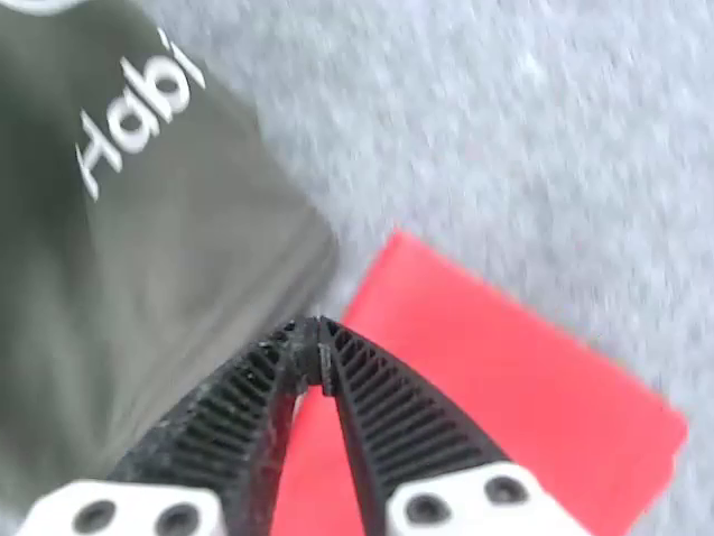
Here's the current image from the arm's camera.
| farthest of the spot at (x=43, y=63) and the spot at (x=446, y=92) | The spot at (x=446, y=92). |
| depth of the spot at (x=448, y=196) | 23.1 cm. |
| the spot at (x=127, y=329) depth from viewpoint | 19.6 cm. |
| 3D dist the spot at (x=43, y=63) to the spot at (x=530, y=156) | 20.4 cm. |
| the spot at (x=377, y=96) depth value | 21.6 cm. |
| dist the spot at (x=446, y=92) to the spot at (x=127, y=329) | 16.6 cm. |
